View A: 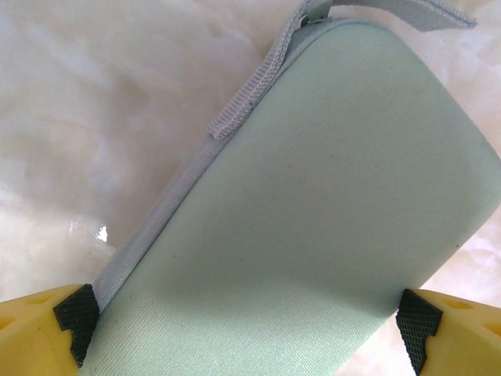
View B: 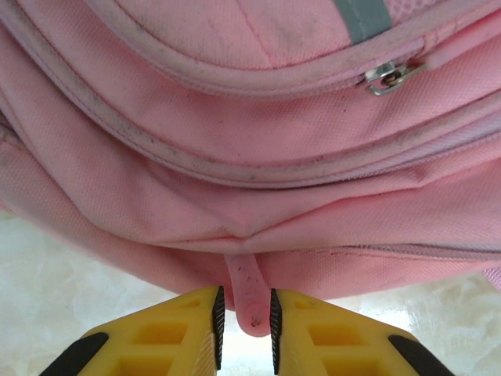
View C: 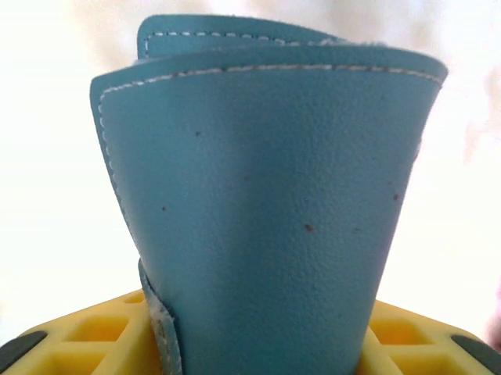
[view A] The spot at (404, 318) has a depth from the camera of 3.6 inches.
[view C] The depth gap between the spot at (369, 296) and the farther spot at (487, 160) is 4.5 inches.
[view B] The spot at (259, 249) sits 3.4 inches from the camera.
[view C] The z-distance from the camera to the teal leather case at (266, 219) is 1.9 inches.
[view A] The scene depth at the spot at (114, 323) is 3.6 inches.
